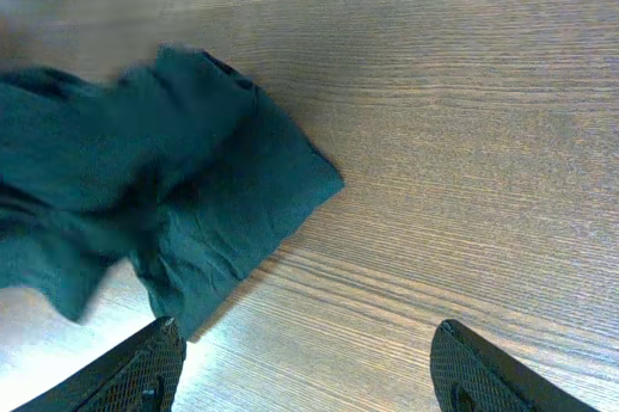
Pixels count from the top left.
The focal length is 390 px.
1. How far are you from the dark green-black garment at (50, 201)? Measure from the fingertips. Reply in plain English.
My estimate: 0.216 m.
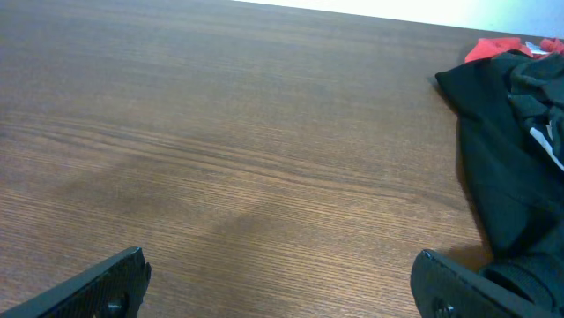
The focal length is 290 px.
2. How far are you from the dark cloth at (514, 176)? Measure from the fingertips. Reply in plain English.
My estimate: 0.280 m.
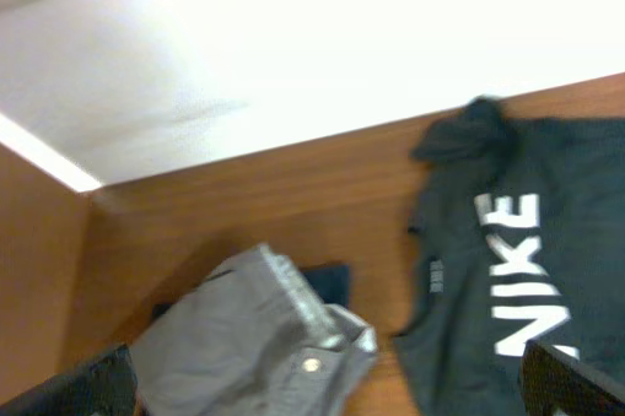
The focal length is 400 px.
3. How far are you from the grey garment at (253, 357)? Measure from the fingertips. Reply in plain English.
My estimate: 0.443 m.
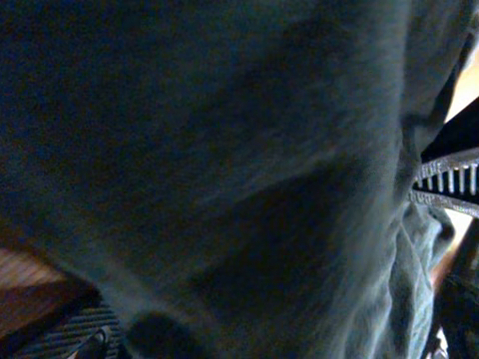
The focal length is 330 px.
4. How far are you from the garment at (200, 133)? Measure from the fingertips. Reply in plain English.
My estimate: 0.052 m.
